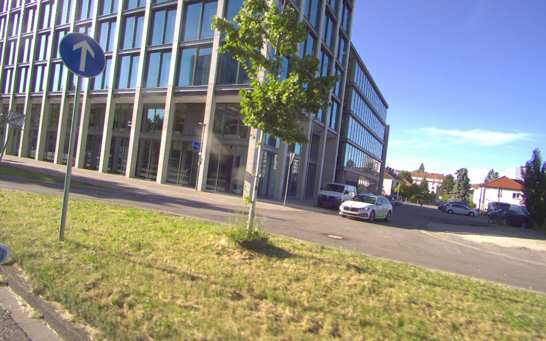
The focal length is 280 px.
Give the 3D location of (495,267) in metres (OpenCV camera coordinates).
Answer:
(5.61, 2.19, 7.10)

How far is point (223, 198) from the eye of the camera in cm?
1744

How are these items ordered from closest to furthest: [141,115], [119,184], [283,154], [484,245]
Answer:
[484,245], [119,184], [283,154], [141,115]

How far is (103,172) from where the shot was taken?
25.4m

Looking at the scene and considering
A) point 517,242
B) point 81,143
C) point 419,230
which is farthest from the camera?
point 81,143

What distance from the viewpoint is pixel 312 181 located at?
1255 inches

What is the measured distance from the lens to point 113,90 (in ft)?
83.5

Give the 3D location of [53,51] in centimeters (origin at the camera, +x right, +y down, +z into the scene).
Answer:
(-296, -163, 377)

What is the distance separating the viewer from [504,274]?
6337 mm

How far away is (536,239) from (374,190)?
39.2m

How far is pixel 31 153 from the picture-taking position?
35.1 metres

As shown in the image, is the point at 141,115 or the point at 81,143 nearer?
the point at 141,115

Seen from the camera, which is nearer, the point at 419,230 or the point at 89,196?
the point at 89,196

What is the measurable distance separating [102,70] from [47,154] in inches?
1496

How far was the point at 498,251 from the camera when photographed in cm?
1030

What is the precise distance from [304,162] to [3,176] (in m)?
19.5

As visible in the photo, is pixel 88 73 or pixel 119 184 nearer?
pixel 88 73

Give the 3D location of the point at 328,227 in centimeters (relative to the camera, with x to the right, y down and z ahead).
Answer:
(212, 184, 1092)

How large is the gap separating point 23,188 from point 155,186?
28.8 feet

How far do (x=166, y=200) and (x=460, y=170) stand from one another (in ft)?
262

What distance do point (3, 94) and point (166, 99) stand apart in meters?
29.6

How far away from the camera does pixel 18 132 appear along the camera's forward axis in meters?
36.7

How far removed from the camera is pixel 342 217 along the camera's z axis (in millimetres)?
16150
